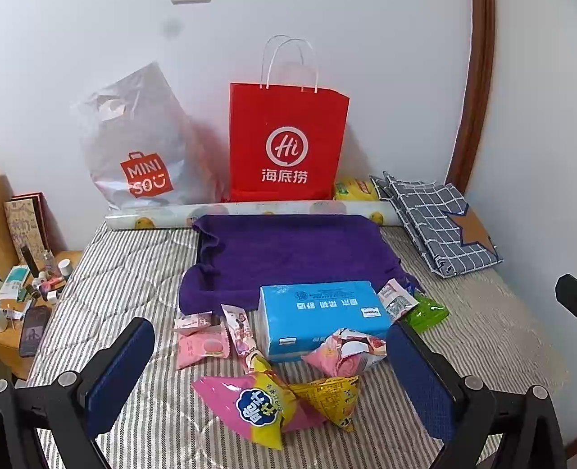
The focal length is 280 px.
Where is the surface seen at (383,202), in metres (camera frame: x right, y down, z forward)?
(0.228, -0.077, 0.631)

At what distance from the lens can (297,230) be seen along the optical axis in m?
0.55

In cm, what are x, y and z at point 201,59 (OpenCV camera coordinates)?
(-18.7, -39.2, 50.7)

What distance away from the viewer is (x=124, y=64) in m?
0.47

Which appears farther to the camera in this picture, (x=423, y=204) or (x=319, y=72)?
(x=423, y=204)

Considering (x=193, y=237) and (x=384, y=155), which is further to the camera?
(x=384, y=155)

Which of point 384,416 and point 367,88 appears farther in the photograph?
point 367,88

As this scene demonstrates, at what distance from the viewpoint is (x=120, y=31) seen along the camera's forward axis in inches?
16.34

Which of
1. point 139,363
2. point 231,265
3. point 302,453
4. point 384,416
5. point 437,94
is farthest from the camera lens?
point 437,94

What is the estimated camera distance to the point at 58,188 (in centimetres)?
57.2

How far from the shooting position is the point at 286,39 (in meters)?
0.52

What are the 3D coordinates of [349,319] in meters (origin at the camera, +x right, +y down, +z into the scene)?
(0.073, 0.100, 0.313)

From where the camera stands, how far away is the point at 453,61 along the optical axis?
1.925 ft

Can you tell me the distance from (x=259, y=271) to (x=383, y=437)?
0.31m

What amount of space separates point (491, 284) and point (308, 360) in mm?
472

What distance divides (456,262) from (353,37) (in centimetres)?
56.0

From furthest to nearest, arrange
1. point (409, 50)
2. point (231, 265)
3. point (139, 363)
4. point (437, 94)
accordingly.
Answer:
point (437, 94), point (409, 50), point (231, 265), point (139, 363)

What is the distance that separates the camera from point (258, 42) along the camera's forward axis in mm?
511

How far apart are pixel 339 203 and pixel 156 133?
396 mm

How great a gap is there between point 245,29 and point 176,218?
44.4 centimetres

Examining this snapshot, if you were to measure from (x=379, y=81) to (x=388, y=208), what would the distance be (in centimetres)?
32.9

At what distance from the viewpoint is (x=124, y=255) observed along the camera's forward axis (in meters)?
0.44

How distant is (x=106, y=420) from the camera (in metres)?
0.06
